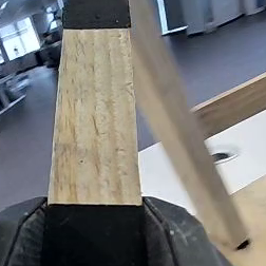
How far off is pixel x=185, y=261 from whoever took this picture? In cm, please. Depth: 6.1 cm.
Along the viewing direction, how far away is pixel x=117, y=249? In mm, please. Roughly 84 mm.
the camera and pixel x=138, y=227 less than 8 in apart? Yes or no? yes
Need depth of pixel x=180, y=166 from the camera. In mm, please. It's about 246 mm away.
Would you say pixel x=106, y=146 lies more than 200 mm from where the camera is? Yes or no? no
